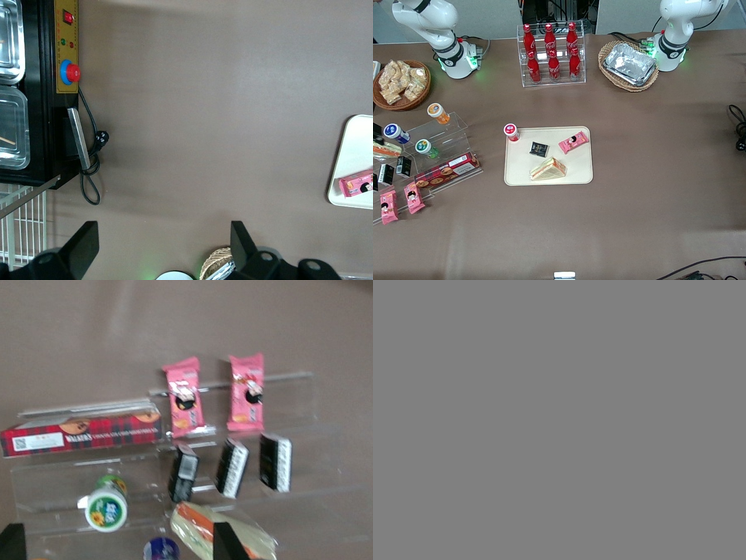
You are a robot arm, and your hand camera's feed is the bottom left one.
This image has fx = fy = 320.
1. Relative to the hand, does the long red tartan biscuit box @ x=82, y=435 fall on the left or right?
The long red tartan biscuit box @ x=82, y=435? left.
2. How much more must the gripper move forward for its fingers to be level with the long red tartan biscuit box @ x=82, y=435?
Close to 312 mm.
